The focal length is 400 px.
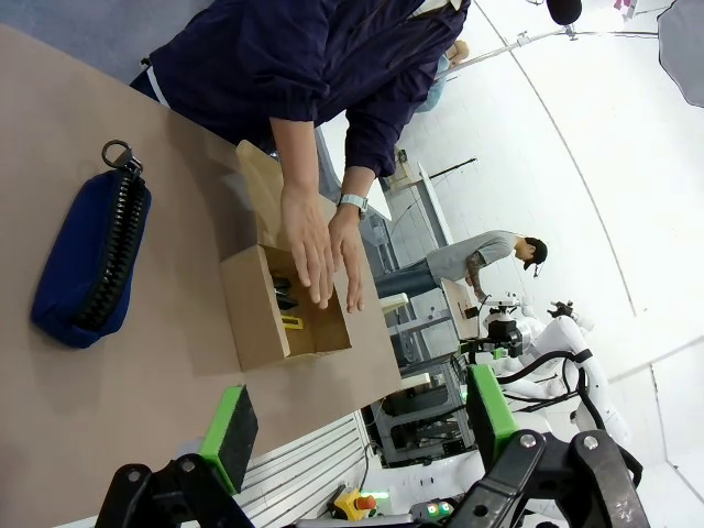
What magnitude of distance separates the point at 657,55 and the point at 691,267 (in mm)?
2511

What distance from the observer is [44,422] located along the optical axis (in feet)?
0.930

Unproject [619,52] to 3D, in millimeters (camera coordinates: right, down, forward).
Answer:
(3111, -2537, 3402)

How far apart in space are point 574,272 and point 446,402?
2.040 m

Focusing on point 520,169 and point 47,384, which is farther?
point 520,169

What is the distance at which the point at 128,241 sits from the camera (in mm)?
372

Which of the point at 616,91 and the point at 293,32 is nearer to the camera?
the point at 293,32

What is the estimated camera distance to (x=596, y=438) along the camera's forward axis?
0.087 metres

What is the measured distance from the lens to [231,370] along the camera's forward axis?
57.3 centimetres

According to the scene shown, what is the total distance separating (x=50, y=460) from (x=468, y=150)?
4.412m

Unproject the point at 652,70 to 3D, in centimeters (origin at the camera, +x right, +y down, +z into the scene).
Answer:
(343.4, -227.7, 321.4)

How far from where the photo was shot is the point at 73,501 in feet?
0.895

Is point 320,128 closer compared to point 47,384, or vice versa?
point 47,384

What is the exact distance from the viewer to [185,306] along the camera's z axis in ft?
1.746

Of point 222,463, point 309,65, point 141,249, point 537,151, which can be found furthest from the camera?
point 537,151

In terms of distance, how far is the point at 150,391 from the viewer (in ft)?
1.392

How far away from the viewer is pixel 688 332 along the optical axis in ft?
9.570

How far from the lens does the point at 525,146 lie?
3.854 metres

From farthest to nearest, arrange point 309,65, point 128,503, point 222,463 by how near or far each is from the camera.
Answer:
point 309,65 > point 222,463 > point 128,503

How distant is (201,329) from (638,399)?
415.1 cm

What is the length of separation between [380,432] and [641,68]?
184.81 inches

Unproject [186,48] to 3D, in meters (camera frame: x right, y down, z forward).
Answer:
(-0.315, -0.418, 0.629)

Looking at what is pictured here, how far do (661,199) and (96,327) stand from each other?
4.492m
